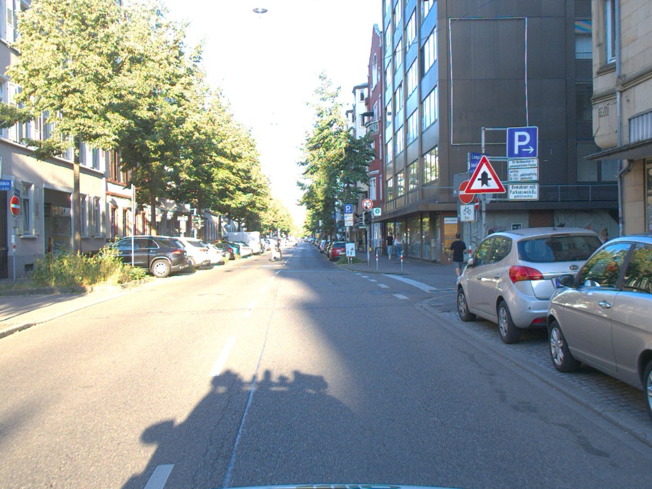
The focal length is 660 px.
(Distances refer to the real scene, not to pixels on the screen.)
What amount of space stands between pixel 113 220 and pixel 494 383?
39.9 metres

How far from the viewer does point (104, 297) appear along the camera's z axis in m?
18.1

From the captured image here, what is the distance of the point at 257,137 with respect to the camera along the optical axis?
49.1m

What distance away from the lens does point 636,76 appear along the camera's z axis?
14239 millimetres

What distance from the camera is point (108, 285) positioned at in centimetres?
2090

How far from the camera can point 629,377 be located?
636cm

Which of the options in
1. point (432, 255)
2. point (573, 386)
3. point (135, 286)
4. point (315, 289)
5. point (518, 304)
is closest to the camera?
point (573, 386)

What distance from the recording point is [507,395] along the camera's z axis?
6.55 m

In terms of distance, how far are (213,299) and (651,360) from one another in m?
12.8

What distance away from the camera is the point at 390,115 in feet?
184

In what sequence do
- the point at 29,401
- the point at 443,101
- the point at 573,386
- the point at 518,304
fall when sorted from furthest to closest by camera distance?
the point at 443,101 → the point at 518,304 → the point at 573,386 → the point at 29,401

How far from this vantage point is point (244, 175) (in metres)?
49.8

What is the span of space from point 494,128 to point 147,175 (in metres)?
19.1

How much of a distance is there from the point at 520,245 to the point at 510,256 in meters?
0.20

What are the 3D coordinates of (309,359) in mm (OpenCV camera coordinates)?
(-213, 1400, 8416)

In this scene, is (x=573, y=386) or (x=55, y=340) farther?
(x=55, y=340)

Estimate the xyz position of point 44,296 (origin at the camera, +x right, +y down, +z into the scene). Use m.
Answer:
(-8.10, 1.42, 18.79)

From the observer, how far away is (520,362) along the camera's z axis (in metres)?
8.36

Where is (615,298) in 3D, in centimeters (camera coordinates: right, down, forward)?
(270, 47, 619)

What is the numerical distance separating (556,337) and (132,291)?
591 inches

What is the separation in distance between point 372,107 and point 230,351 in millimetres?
62293

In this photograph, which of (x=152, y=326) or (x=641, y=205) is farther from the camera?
(x=641, y=205)

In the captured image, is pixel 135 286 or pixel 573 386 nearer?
pixel 573 386
